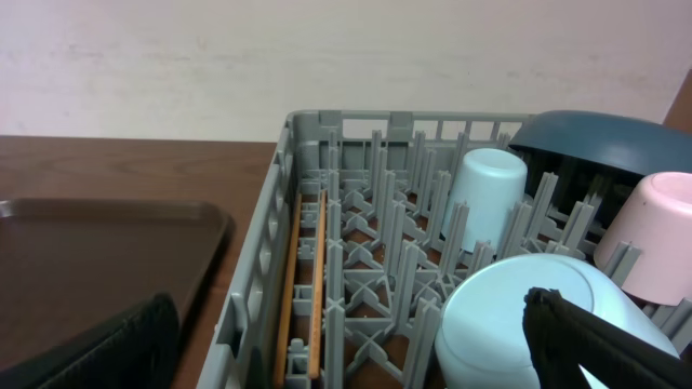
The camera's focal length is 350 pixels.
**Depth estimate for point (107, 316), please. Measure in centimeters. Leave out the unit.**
29.1

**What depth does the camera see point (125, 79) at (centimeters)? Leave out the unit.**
57.3

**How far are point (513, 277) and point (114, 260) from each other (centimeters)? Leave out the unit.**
36.0

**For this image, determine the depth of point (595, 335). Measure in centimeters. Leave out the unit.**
6.5

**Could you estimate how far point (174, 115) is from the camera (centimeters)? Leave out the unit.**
60.3

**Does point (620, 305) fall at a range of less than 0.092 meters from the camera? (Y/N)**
N

